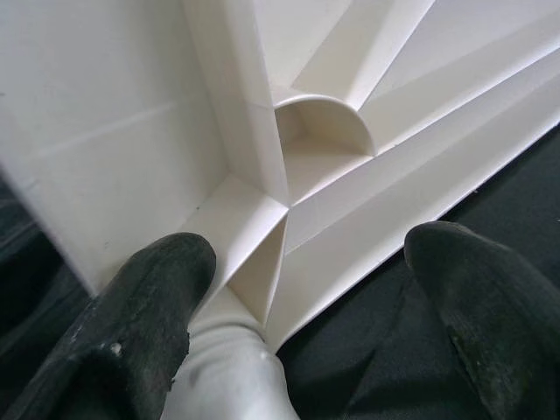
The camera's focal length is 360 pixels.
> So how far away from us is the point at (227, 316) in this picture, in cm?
10.4 centimeters.
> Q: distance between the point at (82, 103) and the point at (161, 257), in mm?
42 millimeters.
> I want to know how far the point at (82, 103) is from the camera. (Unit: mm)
83 millimeters.
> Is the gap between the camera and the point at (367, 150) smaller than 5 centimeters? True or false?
False.
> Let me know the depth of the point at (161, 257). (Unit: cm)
7.5 centimeters.
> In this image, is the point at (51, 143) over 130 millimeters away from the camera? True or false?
False.
